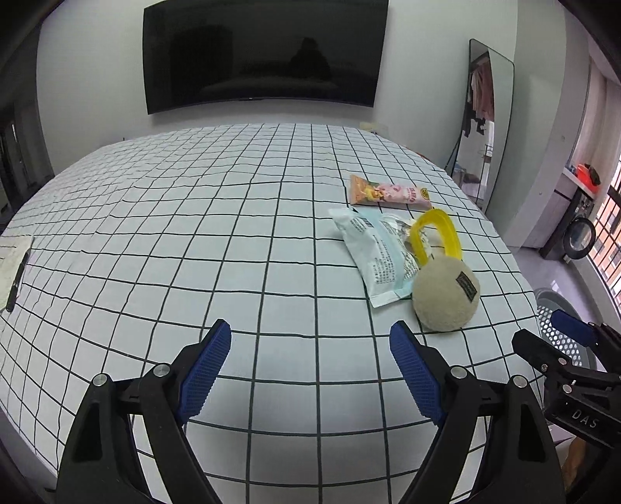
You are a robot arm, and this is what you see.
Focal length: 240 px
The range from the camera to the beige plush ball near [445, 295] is 165 mm.
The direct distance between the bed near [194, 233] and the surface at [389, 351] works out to 238 mm.
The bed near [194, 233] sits 253 mm from the camera.
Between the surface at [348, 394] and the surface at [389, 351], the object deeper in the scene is the surface at [389, 351].
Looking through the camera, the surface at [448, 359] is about 167 mm away.
